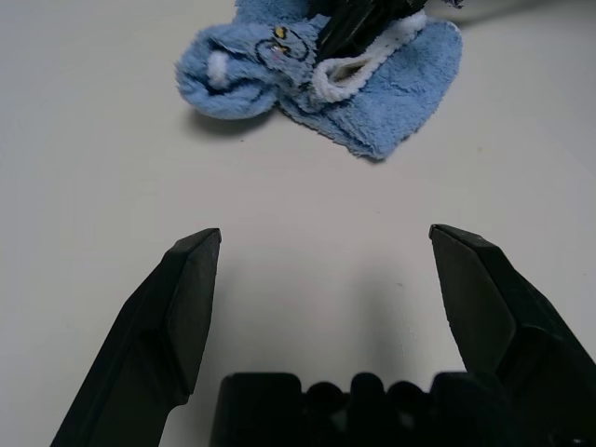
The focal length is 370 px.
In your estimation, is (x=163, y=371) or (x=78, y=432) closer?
(x=78, y=432)

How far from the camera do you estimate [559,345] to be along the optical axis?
3.04 inches

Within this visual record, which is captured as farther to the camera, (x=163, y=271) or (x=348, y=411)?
(x=163, y=271)

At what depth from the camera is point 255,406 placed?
0.202 feet

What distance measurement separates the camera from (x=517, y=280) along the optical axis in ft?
0.303

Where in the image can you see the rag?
(321, 70)

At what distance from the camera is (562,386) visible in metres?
0.075

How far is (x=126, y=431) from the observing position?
0.212 feet

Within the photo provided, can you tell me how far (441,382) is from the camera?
2.38 inches

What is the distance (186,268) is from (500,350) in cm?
7.7

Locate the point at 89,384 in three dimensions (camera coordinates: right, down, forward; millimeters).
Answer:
(-35, 27, 62)

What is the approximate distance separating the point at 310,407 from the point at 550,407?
53 mm

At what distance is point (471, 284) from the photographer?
102mm

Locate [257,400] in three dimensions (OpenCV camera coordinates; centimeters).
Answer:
(-0.7, 3.0, 6.2)

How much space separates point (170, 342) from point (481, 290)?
78mm

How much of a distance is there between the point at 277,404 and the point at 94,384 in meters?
0.031

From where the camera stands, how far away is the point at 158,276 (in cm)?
8.5

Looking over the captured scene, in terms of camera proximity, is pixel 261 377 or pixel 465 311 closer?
pixel 261 377
